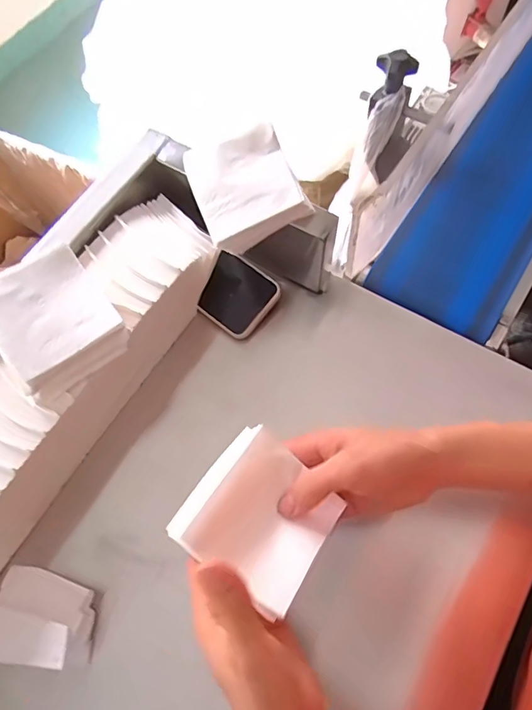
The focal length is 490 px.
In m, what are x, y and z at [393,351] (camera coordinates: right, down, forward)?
(0.135, -0.004, 0.516)

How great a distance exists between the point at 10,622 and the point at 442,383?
0.450 metres

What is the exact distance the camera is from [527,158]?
2.525 ft

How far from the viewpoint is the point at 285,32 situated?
171.1 cm

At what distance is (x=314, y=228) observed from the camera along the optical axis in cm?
45.6

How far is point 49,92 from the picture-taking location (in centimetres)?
150.5

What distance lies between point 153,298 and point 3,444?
174 millimetres

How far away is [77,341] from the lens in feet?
1.291

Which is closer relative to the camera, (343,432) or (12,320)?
(343,432)

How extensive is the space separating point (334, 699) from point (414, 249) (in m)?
0.707

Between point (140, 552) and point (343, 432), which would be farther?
point (140, 552)

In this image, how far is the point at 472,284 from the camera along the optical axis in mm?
921

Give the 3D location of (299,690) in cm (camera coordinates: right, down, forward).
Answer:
(2.1, 20.4, 29.9)

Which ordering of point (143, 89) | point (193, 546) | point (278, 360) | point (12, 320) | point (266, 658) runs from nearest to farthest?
point (266, 658)
point (193, 546)
point (12, 320)
point (278, 360)
point (143, 89)

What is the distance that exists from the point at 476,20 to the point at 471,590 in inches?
78.81

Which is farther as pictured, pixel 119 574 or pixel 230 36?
pixel 230 36

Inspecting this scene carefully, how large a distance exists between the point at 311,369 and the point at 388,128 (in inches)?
12.12

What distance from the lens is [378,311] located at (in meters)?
0.525

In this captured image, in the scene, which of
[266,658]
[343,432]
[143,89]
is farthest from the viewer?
[143,89]

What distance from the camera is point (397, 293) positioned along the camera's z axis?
3.115 ft

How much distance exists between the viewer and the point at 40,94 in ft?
4.943

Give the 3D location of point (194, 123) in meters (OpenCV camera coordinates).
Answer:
(-0.267, -0.867, 1.833)

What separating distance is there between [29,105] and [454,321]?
4.677ft
